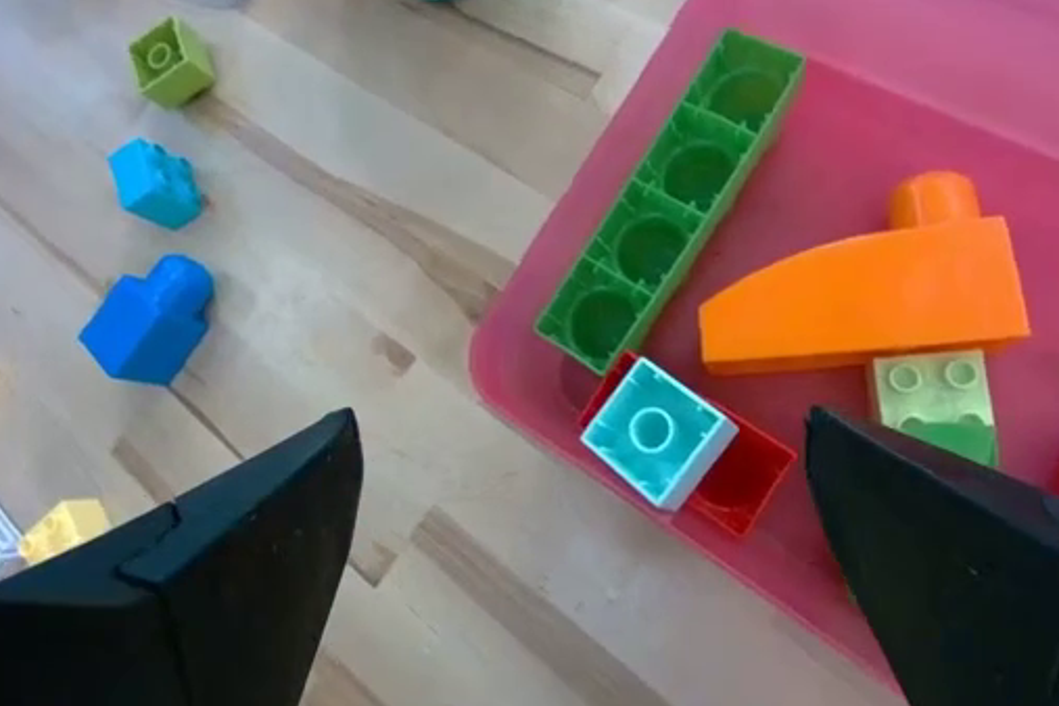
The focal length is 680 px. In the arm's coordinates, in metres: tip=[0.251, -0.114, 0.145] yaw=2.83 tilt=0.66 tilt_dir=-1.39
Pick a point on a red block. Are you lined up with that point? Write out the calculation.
Red block: at (736, 489)
Going straight down, the gripper lands at: (682, 462)
Error right in the picture ≈ 0.012 m
Error up in the picture ≈ -0.009 m
Picture right, in the arm's axes = (cos(yaw), sin(yaw)) = (cos(2.83), sin(2.83)) = (-0.952, 0.307)
Picture up, in the arm's axes = (-sin(yaw), cos(yaw)) = (-0.307, -0.952)
Move = error right · picture right + error up · picture up = 0.012 · (-0.952, 0.307) + (-0.009) · (-0.307, -0.952) = (-0.009, 0.012) m
Goal = tip + move = (0.251, -0.114) + (-0.009, 0.012) = (0.242, -0.102) m
Distance to move = √((-0.009)² + 0.012²) = 0.015 m
Lined up (within 0.02 m)? 0.015 < 0.02, so yes
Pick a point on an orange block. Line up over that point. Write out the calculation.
Orange block: at (911, 287)
Going straight down, the gripper lands at: (682, 462)
Error right in the picture ≈ 0.068 m
Error up in the picture ≈ 0.053 m
Picture right, in the arm's axes = (cos(yaw), sin(yaw)) = (cos(2.83), sin(2.83)) = (-0.952, 0.307)
Picture up, in the arm's axes = (-sin(yaw), cos(yaw)) = (-0.307, -0.952)
Move = error right · picture right + error up · picture up = 0.068 · (-0.952, 0.307) + 0.053 · (-0.307, -0.952) = (-0.081, -0.030) m
Goal = tip + move = (0.251, -0.114) + (-0.081, -0.030) = (0.170, -0.144) m
Distance to move = √((-0.081)² + (-0.030)²) = 0.086 m
Lined up before the move (within 0.02 m)? 0.086 ≥ 0.02, so no
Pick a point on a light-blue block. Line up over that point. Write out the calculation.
Light-blue block: at (656, 433)
Going straight down, the gripper lands at: (682, 462)
Error right in the picture ≈ -0.008 m
Error up in the picture ≈ 0.008 m
Picture right, in the arm's axes = (cos(yaw), sin(yaw)) = (cos(2.83), sin(2.83)) = (-0.952, 0.307)
Picture up, in the arm's axes = (-sin(yaw), cos(yaw)) = (-0.307, -0.952)
Move = error right · picture right + error up · picture up = -0.008 · (-0.952, 0.307) + 0.008 · (-0.307, -0.952) = (0.005, -0.010) m
Goal = tip + move = (0.251, -0.114) + (0.005, -0.010) = (0.256, -0.124) m
Distance to move = √(0.005² + (-0.010)²) = 0.011 m
Lined up before the move (within 0.02 m)? 0.011 < 0.02, so yes
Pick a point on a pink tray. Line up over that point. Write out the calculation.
Pink tray: at (995, 74)
Going straight down, the gripper lands at: (682, 462)
Error right in the picture ≈ 0.110 m
Error up in the picture ≈ 0.138 m
Picture right, in the arm's axes = (cos(yaw), sin(yaw)) = (cos(2.83), sin(2.83)) = (-0.952, 0.307)
Picture up, in the arm's axes = (-sin(yaw), cos(yaw)) = (-0.307, -0.952)
Move = error right · picture right + error up · picture up = 0.110 · (-0.952, 0.307) + 0.138 · (-0.307, -0.952) = (-0.147, -0.098) m
Goal = tip + move = (0.251, -0.114) + (-0.147, -0.098) = (0.104, -0.212) m
Distance to move = √((-0.147)² + (-0.098)²) = 0.177 m
Lined up before the move (within 0.02 m)? 0.177 ≥ 0.02, so no
